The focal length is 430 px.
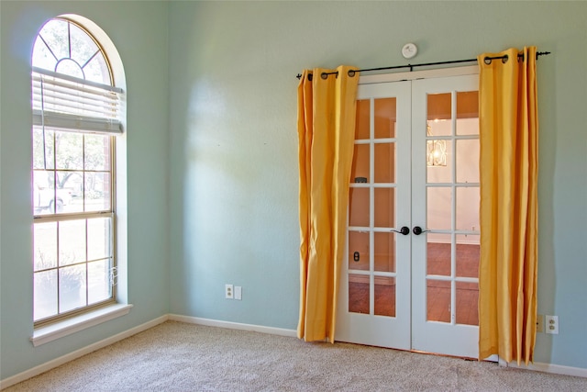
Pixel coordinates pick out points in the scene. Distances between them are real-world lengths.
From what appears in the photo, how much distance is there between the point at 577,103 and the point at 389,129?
1233mm

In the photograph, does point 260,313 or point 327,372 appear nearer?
point 327,372

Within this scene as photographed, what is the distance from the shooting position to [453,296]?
313cm

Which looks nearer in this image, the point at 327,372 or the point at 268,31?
the point at 327,372

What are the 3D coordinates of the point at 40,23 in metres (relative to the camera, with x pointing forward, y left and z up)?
(2.87, 1.69, 1.15)

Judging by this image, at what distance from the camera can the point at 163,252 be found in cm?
399

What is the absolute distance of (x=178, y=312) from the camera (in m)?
4.03

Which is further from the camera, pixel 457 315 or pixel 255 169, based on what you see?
pixel 255 169

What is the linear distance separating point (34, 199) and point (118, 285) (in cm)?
104

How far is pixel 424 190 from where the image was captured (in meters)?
3.20

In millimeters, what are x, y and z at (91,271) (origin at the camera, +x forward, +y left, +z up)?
(3422, 1613, -600)

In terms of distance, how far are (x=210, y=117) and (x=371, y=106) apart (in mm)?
1467

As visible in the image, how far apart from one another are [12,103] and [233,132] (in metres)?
1.65

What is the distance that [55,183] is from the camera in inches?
122

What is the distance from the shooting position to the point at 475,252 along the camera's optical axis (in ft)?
10.1

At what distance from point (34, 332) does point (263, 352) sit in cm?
158

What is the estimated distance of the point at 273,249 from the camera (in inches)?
144

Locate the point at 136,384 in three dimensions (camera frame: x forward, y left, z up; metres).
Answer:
(2.74, 1.00, -1.20)

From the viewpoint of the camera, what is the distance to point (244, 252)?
376 cm

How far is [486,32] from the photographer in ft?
9.95

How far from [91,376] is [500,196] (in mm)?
2998
